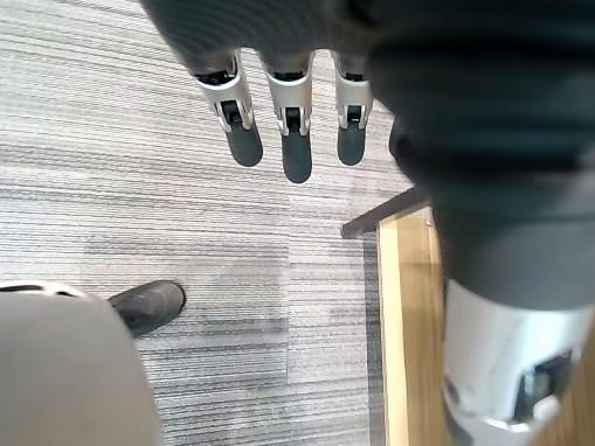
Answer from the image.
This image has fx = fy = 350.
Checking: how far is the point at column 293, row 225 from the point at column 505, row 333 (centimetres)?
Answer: 50.0
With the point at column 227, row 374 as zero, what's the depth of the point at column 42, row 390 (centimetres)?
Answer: -37.4
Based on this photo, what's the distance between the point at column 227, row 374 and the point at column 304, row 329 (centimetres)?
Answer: 12.4
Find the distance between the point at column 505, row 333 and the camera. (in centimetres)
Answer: 6.4
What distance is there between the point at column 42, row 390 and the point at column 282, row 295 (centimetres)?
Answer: 42.1
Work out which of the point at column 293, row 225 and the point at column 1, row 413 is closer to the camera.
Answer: point at column 1, row 413
